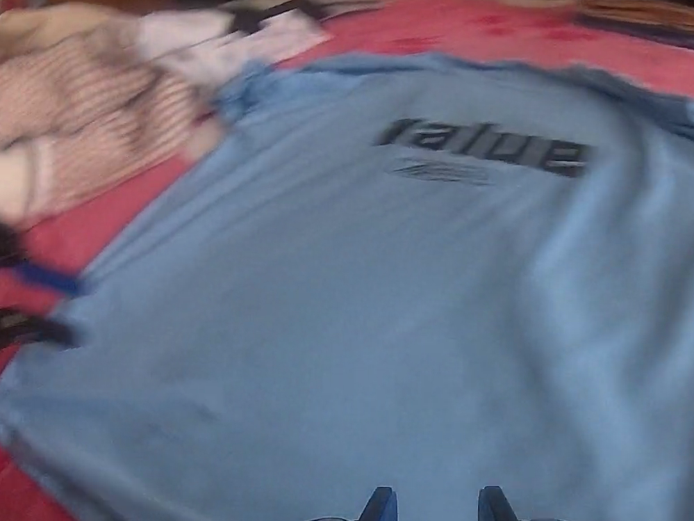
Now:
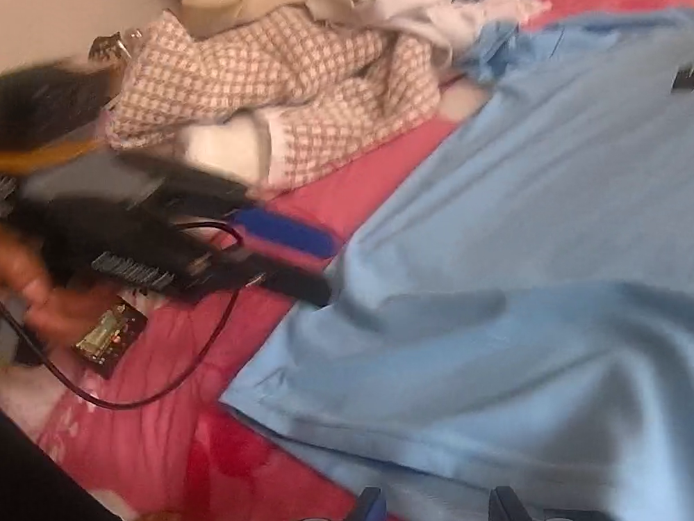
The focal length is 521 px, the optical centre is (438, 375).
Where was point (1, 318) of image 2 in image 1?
out of view
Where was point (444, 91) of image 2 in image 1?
[196, 126]
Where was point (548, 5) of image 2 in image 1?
[325, 38]
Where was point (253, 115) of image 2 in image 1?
[29, 144]
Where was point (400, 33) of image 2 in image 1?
[164, 71]
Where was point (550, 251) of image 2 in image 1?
[215, 300]
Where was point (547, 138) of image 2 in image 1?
[252, 187]
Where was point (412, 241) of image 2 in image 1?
[123, 281]
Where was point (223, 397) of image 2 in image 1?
out of view
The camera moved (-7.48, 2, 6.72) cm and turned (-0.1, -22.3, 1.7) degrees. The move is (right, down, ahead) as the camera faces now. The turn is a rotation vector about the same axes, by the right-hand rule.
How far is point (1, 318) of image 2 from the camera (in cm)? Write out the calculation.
Match in image 1: out of view, so can't triangulate
Estimated depth ≈ 20.8 cm
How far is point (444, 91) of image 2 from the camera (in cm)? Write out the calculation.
Match in image 1: (196, 126)
Lens distortion: too large to triangulate
Estimated depth ≈ 45.3 cm
